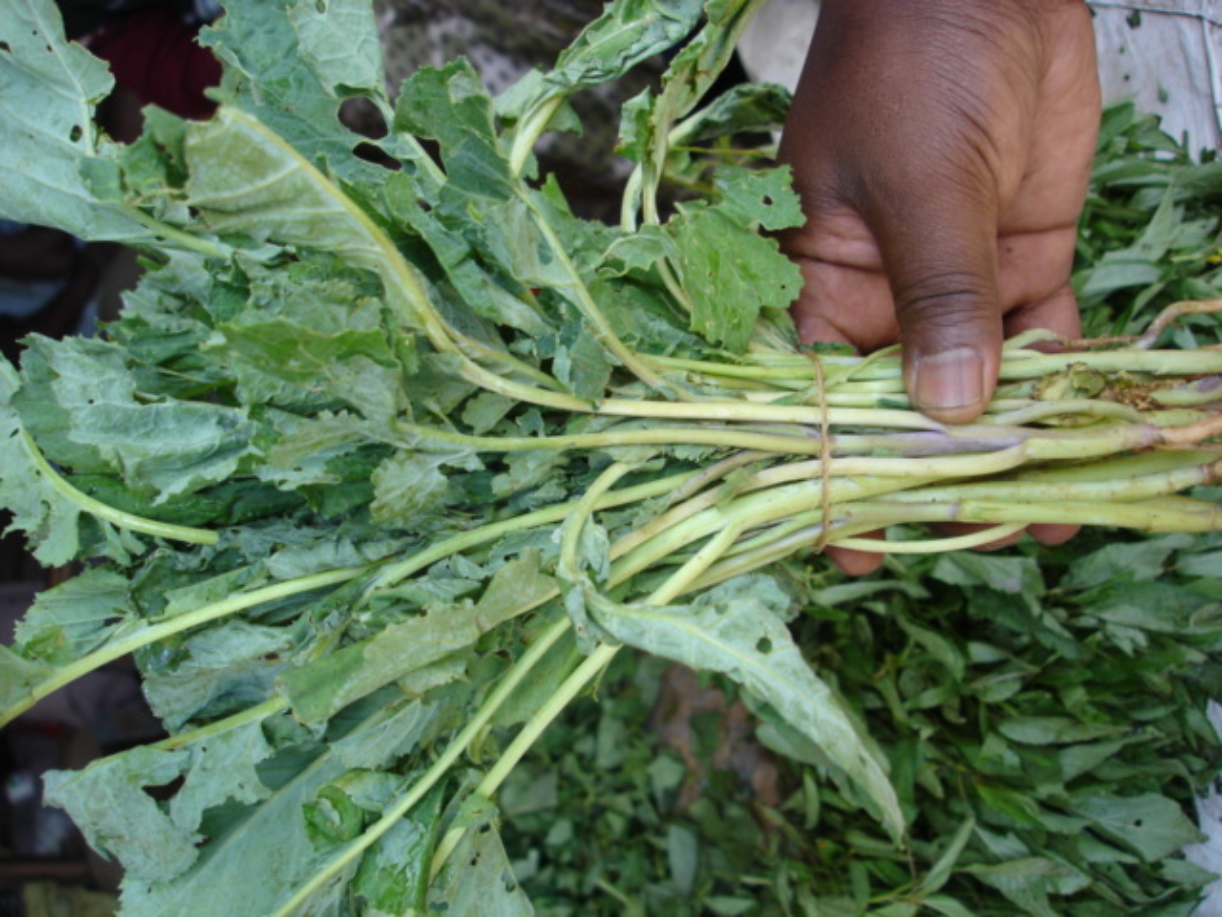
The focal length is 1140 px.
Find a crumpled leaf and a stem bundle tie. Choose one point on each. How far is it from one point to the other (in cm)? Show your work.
Crumpled leaf: pixel (755, 665), depth: about 26.1 cm
Stem bundle tie: pixel (823, 453), depth: about 31.9 cm
Gap across the image: about 5.6 cm
Depth gap = 31.9 - 26.1 = 5.8 cm
Straight-line distance = sqrt(gap across the image^2 + depth gap^2) = sqrt(5.6^2 + 5.8^2) = 8.1 cm
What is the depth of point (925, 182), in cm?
33.9
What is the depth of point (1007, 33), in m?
0.347
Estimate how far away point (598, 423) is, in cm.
30.7
